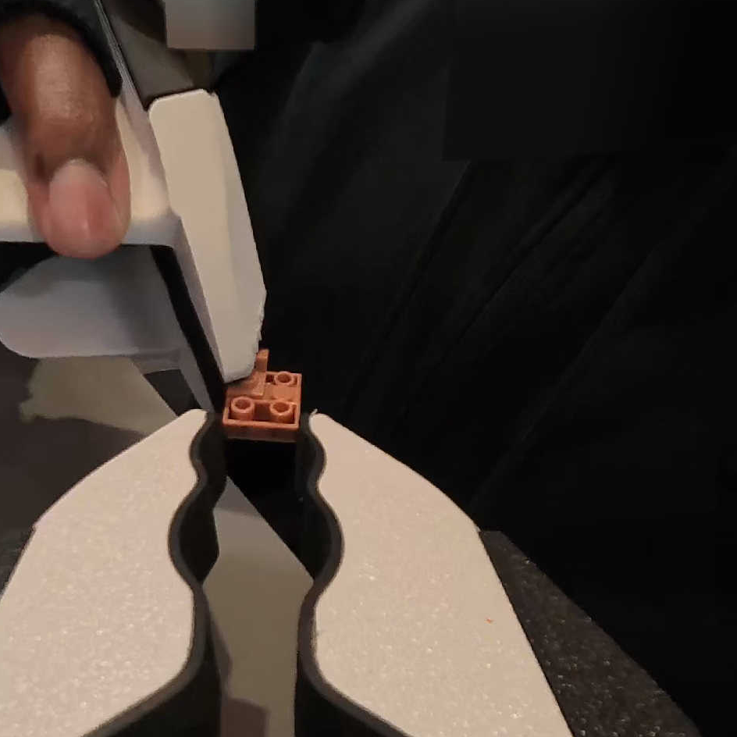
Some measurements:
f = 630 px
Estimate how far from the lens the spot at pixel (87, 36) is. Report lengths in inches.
Estimated at 5.0 inches.

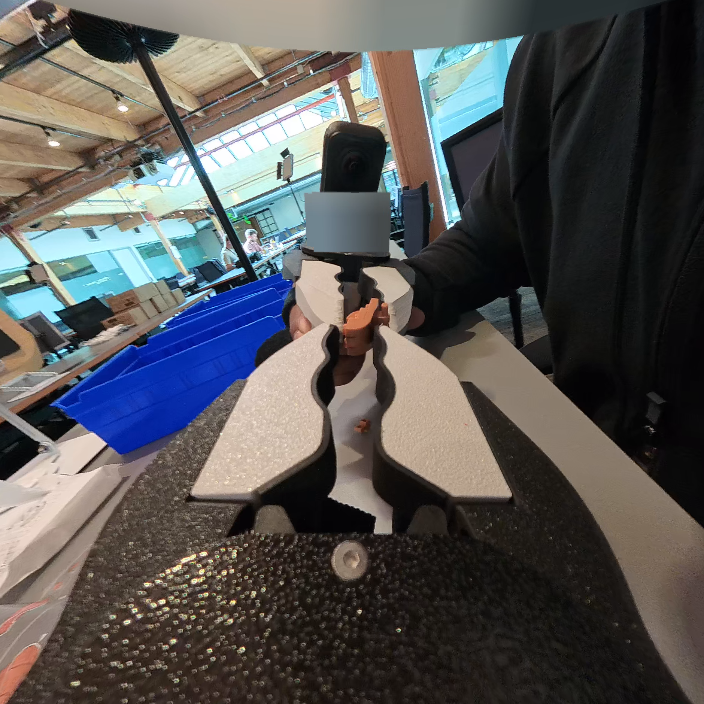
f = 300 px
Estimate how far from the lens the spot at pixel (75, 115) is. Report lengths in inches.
Estimated at 163.4 inches.

